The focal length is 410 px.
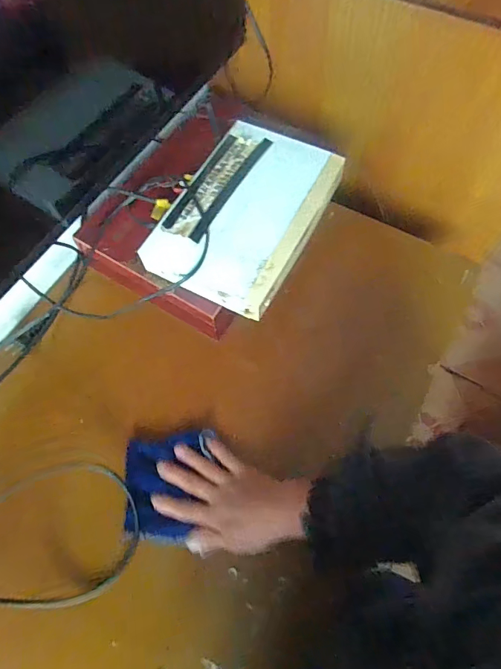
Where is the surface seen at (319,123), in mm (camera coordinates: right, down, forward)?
(107, -331, 655)

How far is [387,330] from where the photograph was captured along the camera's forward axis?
59.5cm

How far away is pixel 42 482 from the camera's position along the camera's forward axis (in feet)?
1.592

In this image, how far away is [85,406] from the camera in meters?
0.533

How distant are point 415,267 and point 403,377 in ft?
0.578

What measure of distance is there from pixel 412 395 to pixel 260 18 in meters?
0.562

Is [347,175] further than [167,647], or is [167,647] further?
[347,175]

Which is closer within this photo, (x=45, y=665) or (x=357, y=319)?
(x=45, y=665)

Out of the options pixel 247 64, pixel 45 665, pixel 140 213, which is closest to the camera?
pixel 45 665

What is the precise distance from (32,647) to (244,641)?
0.225 meters

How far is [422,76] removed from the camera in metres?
0.520

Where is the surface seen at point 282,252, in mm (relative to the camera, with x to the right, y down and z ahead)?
(38, -99, 504)

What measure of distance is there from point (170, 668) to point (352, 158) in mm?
709

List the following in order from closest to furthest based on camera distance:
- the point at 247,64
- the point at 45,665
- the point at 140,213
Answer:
the point at 45,665 < the point at 140,213 < the point at 247,64

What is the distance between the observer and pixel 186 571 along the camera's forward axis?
464mm

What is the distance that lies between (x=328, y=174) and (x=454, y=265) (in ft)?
0.802

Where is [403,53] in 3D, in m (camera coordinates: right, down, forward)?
(0.188, -0.346, 0.517)

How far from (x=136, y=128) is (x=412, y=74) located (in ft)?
1.243

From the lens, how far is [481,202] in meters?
0.628

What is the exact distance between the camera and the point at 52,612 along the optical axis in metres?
0.441

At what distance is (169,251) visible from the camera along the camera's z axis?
508mm

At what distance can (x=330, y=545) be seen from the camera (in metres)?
0.362

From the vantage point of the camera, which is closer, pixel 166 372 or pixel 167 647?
pixel 167 647
